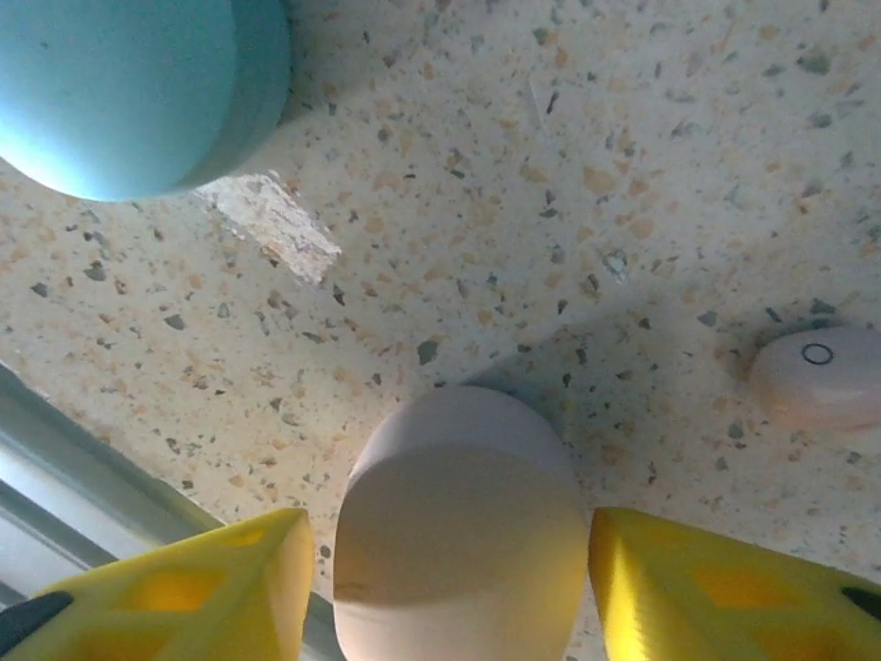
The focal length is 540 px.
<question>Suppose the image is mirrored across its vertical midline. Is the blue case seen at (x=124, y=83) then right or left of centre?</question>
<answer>right</answer>
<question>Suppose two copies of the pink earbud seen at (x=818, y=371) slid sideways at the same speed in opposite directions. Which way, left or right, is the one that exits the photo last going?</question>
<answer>left</answer>
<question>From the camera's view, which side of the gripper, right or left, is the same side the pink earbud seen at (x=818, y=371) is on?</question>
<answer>right</answer>
